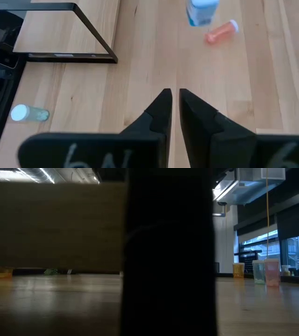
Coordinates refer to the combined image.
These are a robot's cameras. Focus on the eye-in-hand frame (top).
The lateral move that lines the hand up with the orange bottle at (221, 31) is 123 millimetres right.
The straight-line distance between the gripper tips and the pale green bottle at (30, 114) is 296 millimetres.
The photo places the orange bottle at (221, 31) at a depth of 376 millimetres.
